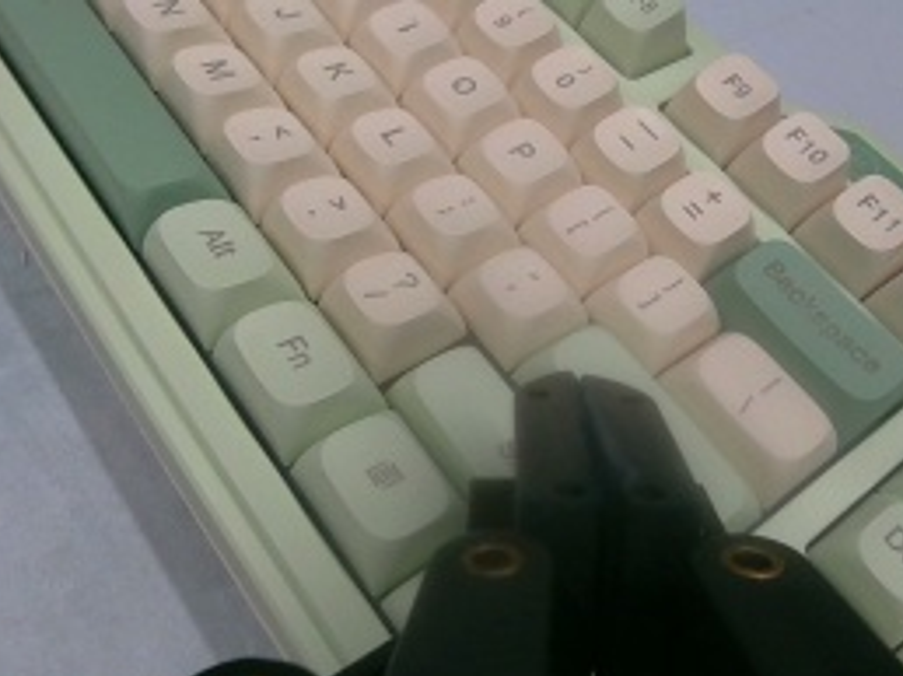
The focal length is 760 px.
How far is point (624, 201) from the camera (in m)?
0.14
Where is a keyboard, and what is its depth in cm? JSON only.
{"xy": [376, 208], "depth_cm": 13.2}
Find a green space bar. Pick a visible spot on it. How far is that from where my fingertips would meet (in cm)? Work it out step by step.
Where the fingertips would meet: at (576, 464), depth ≈ 11.2 cm
Green space bar: at (145, 166), depth ≈ 12.3 cm
Ahead = object depth − fingertip depth = 12.3 − 11.2 = 1.1 cm
Right of the fingertips ≈ -6.9 cm
Down from the fingertips ≈ -4.8 cm
Total distance = √(ahead² + right² + down²) = √(1.1² + (-6.9)² + (-4.8)²) = 8.5 cm
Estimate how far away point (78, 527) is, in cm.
12.0
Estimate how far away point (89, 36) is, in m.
0.14
